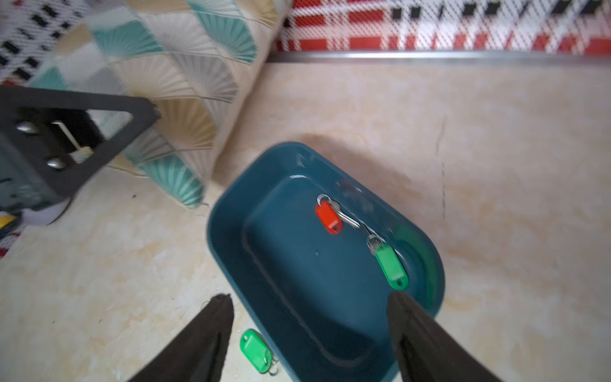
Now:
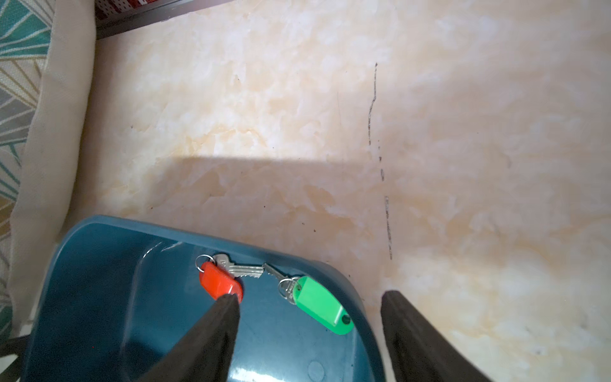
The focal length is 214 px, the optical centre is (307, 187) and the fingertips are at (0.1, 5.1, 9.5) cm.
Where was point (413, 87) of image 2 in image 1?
[466, 132]
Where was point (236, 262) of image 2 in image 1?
[343, 212]
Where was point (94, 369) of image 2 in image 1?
[226, 232]
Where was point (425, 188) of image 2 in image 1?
[469, 184]
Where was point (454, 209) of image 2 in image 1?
[485, 198]
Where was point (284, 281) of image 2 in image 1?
[373, 238]
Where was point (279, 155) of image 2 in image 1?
[376, 151]
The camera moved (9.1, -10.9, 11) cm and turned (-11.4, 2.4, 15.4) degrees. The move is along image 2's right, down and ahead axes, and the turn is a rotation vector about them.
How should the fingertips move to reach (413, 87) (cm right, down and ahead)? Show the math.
Same point in image 1: (466, 132)
Lens distortion: small
Corrected for the turn = (466, 132) rotated by (11.4, -2.4, -15.4) degrees = (440, 43)
Parallax in y = 43 − 87 = -44 px
Pixels from centre = 43 − 187 = -144 px
Depth = (focal length × move down − pixels from centre × move ahead) ÷ parallax = (214 × (-10.9) − (-144) × 11) ÷ (-44) = (-2332.6 − (-1584)) ÷ (-44) = -748.6 ÷ (-44) = 17.0 cm
Right of the camera ≈ 8.4 cm
Down from the camera ≈ -7.4 cm
Offset = (right, down, depth) − fingertips = (8.4, -7.4, 17.0) − (0.1, 5.1, 9.5) = (8.3, -12.5, 7.5) cm
Between the fingers? no
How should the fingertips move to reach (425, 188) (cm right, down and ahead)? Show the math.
Same point in image 1: (469, 184)
Lens distortion: small
Corrected for the turn = (469, 184) rotated by (11.4, -2.4, -15.4) degrees = (450, 99)
Parallax in y = 99 − 188 = -89 px
Pixels from centre = 99 − 187 = -88 px
Depth = (focal length × move down − pixels from centre × move ahead) ÷ parallax = (214 × (-10.9) − (-88) × 11) ÷ (-89) = (-2332.6 − (-968)) ÷ (-89) = -1364.6 ÷ (-89) = 15.3 cm
Right of the camera = (x − centre x) × depth ÷ focal length = (425 − 307) × 15.3 ÷ 214 = 8.4 cm
Down from the camera = (y − centre y) × depth ÷ focal length = (188 − 187) × 15.3 ÷ 214 = 0.1 cm
Offset = (right, down, depth) − fingertips = (8.4, 0.1, 15.3) − (0.1, 5.1, 9.5) = (8.3, -5.0, 5.8) cm
Between the fingers? no
